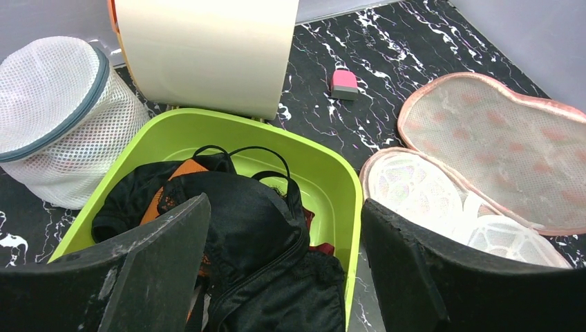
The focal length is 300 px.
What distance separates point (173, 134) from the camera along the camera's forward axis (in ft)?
1.243

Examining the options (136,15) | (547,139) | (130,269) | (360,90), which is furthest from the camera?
(360,90)

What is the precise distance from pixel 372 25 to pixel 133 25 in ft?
1.674

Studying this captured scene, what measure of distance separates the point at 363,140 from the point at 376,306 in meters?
0.246

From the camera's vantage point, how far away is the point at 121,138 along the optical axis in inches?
13.11

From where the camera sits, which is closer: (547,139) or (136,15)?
(136,15)

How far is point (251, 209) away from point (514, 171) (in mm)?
398

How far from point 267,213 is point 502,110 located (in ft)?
1.226

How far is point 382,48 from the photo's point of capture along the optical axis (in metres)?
0.601

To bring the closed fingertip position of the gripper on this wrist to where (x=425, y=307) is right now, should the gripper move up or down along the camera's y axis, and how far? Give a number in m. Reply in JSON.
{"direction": "down", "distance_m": 0.018}

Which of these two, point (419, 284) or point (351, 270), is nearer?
point (419, 284)

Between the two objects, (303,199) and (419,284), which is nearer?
(419,284)

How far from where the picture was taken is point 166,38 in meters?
0.285

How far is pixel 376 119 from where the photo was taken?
510 millimetres

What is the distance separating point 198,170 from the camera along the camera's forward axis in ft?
1.057

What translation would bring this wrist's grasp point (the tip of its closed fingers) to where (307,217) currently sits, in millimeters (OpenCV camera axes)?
(28, 44, 241)

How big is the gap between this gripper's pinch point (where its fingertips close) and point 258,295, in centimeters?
14.6

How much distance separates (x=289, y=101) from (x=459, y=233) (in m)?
0.322

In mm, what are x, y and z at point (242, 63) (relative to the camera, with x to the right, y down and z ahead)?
(-46, -107, 304)

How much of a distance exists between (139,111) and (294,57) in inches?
12.13

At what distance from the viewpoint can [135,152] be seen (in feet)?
1.106

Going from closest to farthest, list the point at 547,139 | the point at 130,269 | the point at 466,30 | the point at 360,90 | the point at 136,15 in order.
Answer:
the point at 130,269
the point at 136,15
the point at 547,139
the point at 360,90
the point at 466,30

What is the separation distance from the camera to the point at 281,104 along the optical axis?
49.6 centimetres

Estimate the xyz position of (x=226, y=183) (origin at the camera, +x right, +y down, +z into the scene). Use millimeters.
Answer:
(-59, 14, 285)

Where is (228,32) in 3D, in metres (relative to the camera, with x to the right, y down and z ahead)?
(-0.056, -0.130, 0.282)

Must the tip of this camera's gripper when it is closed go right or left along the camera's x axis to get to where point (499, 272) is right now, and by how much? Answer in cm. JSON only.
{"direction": "right", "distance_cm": 4.2}

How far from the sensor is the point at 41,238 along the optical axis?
1.141 ft
